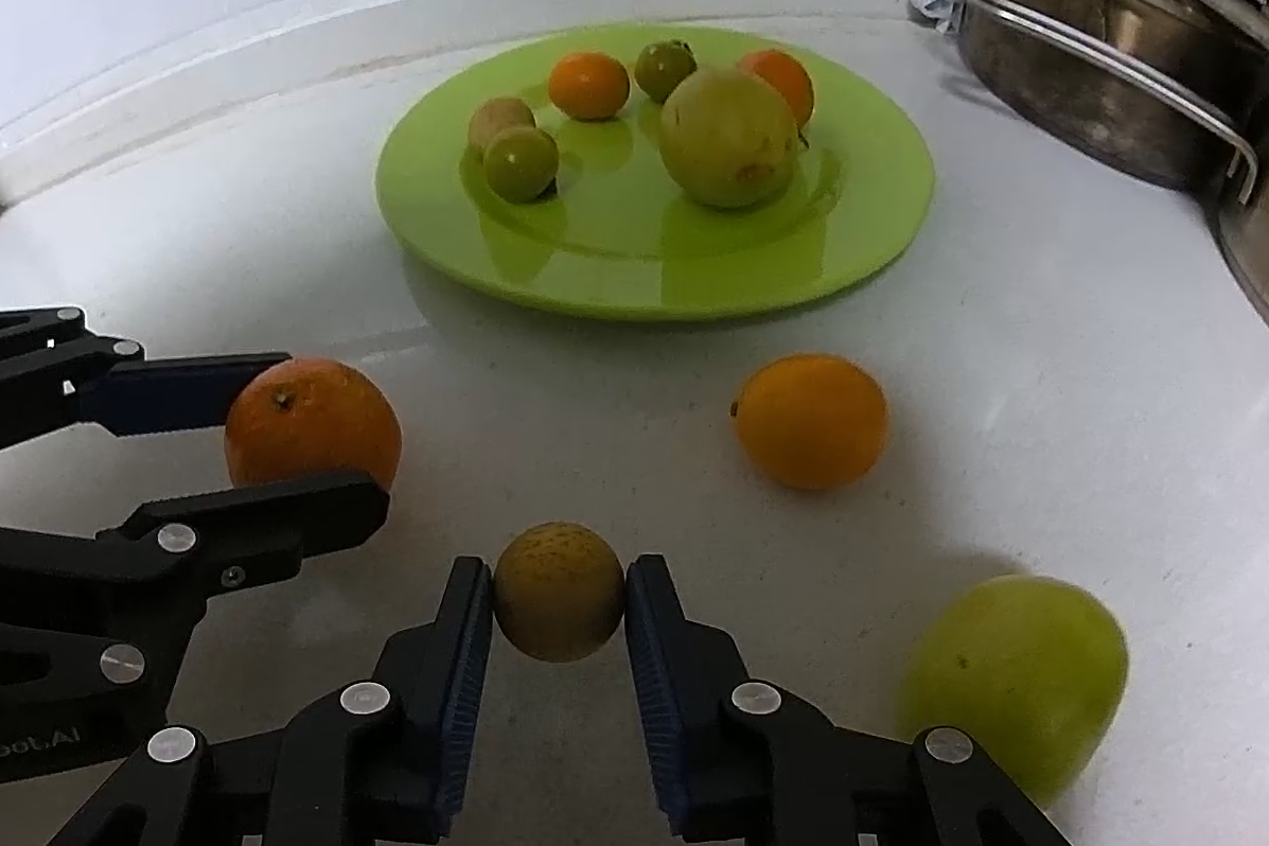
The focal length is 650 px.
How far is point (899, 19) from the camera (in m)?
0.358
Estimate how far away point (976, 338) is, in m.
0.182
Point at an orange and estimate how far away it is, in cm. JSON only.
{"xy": [810, 418], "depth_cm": 14.2}
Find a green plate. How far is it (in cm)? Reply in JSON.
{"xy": [615, 245], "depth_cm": 21.7}
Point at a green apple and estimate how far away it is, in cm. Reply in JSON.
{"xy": [1022, 662], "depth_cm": 8.3}
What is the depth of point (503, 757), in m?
0.126
